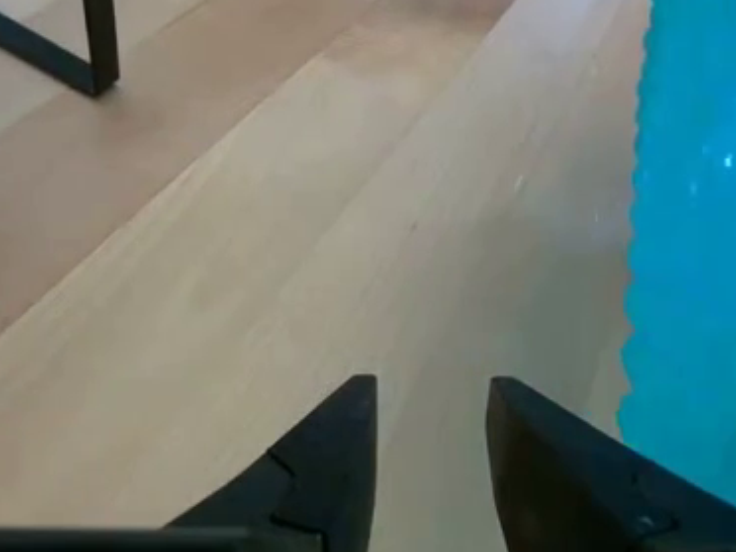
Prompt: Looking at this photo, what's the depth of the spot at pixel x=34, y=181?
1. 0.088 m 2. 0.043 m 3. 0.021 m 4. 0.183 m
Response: 4. 0.183 m

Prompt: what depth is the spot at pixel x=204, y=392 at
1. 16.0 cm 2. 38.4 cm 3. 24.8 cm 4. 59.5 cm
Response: 1. 16.0 cm

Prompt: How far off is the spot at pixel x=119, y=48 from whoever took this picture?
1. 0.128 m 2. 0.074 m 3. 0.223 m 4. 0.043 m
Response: 3. 0.223 m

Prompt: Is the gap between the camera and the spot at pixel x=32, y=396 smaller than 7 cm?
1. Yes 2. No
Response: 2. No

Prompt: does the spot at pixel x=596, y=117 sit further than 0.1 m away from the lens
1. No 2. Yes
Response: 2. Yes

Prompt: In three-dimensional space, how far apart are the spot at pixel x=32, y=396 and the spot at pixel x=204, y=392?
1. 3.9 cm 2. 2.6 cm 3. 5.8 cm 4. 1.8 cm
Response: 1. 3.9 cm

